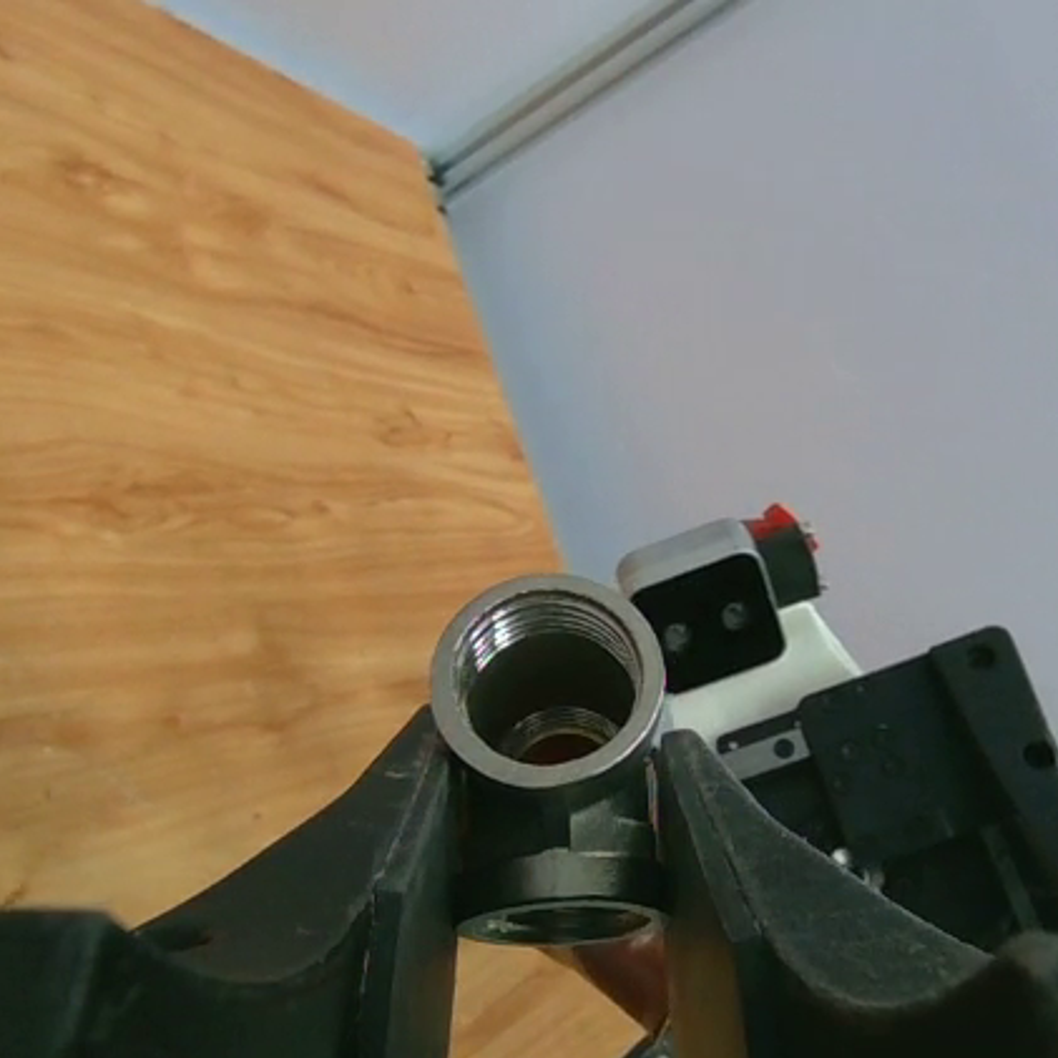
Question: Let me know whether the grey fitting near column 549, row 659 exceeds 0.9 centimeters in width. Reply YES or NO.
Answer: YES

Question: Determine the length of the grey fitting near column 549, row 659. I need it in centimetres. Digits only.
Answer: 4.3

